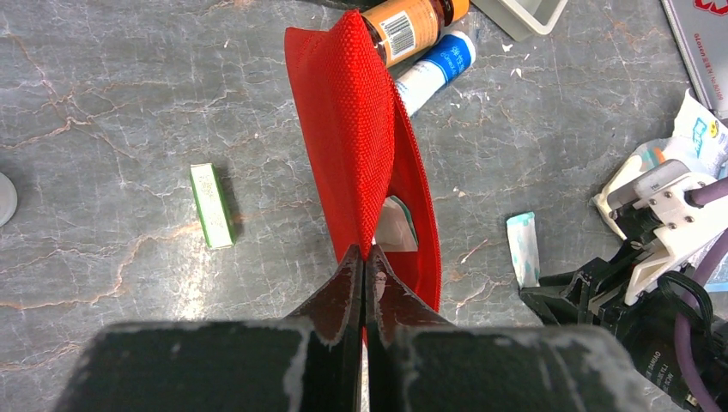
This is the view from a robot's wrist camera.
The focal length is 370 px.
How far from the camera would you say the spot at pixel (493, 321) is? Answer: 0.346 meters
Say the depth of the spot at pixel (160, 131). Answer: 0.270 meters
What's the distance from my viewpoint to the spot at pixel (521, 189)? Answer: 0.350 meters
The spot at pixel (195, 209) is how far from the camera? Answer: 0.278 meters
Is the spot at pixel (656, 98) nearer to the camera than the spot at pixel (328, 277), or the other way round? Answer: the spot at pixel (328, 277)
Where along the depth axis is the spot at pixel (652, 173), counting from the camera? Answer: 0.200 meters
